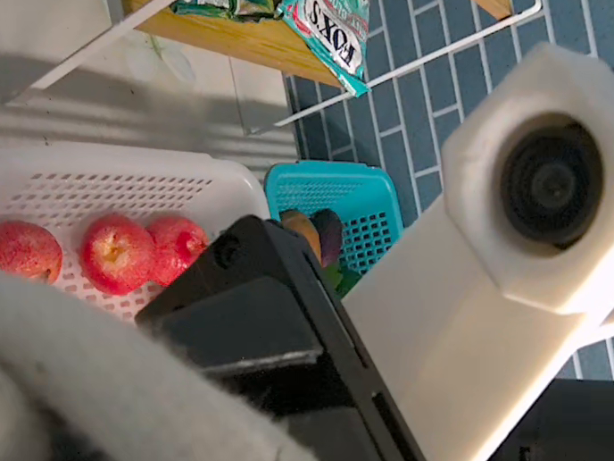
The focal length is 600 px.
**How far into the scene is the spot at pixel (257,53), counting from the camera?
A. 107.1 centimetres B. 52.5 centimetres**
B

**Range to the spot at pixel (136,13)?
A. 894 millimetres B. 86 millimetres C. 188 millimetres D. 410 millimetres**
D

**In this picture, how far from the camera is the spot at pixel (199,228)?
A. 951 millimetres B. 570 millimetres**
B

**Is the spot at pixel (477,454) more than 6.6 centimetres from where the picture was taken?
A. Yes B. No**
A

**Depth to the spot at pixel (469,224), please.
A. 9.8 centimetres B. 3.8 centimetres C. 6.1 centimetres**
A

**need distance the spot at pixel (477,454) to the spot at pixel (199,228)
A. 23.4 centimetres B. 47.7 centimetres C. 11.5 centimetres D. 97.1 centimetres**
B

